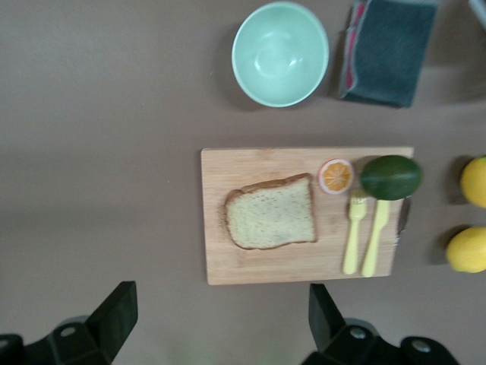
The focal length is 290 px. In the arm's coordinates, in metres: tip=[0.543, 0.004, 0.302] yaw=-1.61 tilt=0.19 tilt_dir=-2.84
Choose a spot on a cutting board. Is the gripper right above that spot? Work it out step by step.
Cutting board: at (228, 169)
Where the gripper would land: (223, 167)
Error right in the picture ≈ 0.009 m
Error up in the picture ≈ -0.003 m
Picture right, in the arm's axes = (cos(yaw), sin(yaw)) = (cos(-1.61), sin(-1.61)) = (-0.039, -0.999)
Picture up, in the arm's axes = (-sin(yaw), cos(yaw)) = (0.999, -0.039)
Move = error right · picture right + error up · picture up = 0.009 · (-0.039, -0.999) + (-0.003) · (0.999, -0.039) = (-0.003, -0.009) m
New position = tip + move = (0.543, 0.004) + (-0.003, -0.009) = (0.540, -0.005) m
Length of the move = √((-0.003)² + (-0.009)²) = 0.009 m
Lined up (within 0.02 m)? 0.009 < 0.02, so yes
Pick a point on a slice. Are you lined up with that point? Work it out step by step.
Slice: at (269, 214)
Where the gripper would land: (223, 167)
Error right in the picture ≈ 0.071 m
Error up in the picture ≈ -0.080 m
Picture right, in the arm's axes = (cos(yaw), sin(yaw)) = (cos(-1.61), sin(-1.61)) = (-0.039, -0.999)
Picture up, in the arm's axes = (-sin(yaw), cos(yaw)) = (0.999, -0.039)
Move = error right · picture right + error up · picture up = 0.071 · (-0.039, -0.999) + (-0.080) · (0.999, -0.039) = (-0.083, -0.068) m
New position = tip + move = (0.543, 0.004) + (-0.083, -0.068) = (0.460, -0.064) m
Length of the move = √((-0.083)² + (-0.068)²) = 0.107 m
Lined up (within 0.02 m)? 0.107 ≥ 0.02, so no
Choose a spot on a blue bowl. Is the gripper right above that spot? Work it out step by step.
Blue bowl: at (281, 46)
Where the gripper would land: (223, 167)
Error right in the picture ≈ 0.083 m
Error up in the picture ≈ 0.167 m
Picture right, in the arm's axes = (cos(yaw), sin(yaw)) = (cos(-1.61), sin(-1.61)) = (-0.039, -0.999)
Picture up, in the arm's axes = (-sin(yaw), cos(yaw)) = (0.999, -0.039)
Move = error right · picture right + error up · picture up = 0.083 · (-0.039, -0.999) + 0.167 · (0.999, -0.039) = (0.164, -0.089) m
New position = tip + move = (0.543, 0.004) + (0.164, -0.089) = (0.707, -0.085) m
Length of the move = √(0.164² + (-0.089)²) = 0.187 m
Lined up (within 0.02 m)? 0.187 ≥ 0.02, so no
